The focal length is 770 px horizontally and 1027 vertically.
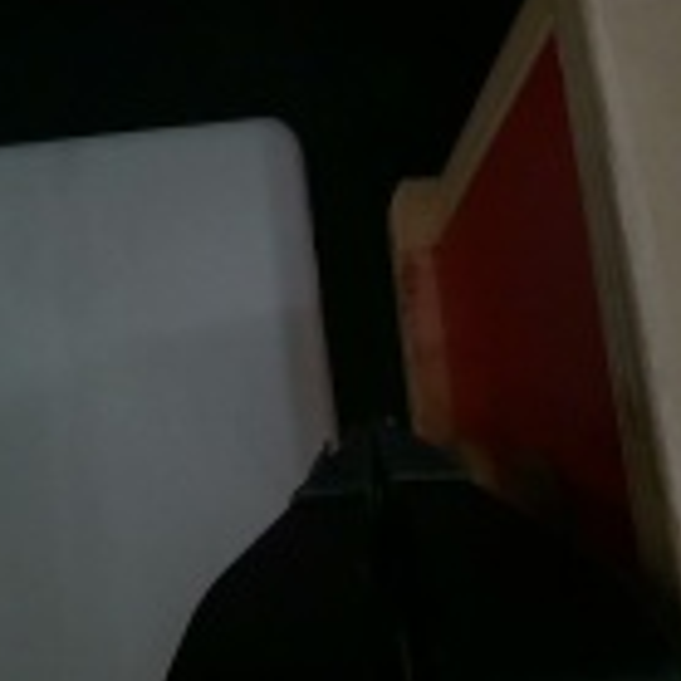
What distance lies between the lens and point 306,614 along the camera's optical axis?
8.2 centimetres

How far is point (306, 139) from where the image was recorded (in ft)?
0.688

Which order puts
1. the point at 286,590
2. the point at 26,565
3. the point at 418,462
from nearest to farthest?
the point at 286,590, the point at 418,462, the point at 26,565

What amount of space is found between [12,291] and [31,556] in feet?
0.159

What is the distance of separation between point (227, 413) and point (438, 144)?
8.2cm

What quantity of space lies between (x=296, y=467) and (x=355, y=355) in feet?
0.090

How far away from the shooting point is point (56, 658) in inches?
6.76

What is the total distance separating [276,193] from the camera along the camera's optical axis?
204 mm

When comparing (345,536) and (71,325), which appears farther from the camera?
(71,325)

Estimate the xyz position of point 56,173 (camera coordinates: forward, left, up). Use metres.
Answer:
(0.195, 0.072, 0.032)

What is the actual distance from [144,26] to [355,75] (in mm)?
58

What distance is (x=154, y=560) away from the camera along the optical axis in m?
0.180

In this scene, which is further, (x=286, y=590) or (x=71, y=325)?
(x=71, y=325)

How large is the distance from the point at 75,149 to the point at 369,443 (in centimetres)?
11.1

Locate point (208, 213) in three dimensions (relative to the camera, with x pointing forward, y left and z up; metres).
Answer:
(0.200, 0.034, 0.025)

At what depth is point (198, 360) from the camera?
7.54 inches

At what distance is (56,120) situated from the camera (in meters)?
0.199

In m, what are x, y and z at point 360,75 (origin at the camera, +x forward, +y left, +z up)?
(0.217, -0.006, 0.056)

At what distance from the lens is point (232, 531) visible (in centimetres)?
18.4

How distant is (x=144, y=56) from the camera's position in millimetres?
207

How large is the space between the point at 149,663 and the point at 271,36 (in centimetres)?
12.8

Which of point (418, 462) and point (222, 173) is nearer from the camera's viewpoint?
point (418, 462)

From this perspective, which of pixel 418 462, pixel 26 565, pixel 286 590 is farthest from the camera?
pixel 26 565
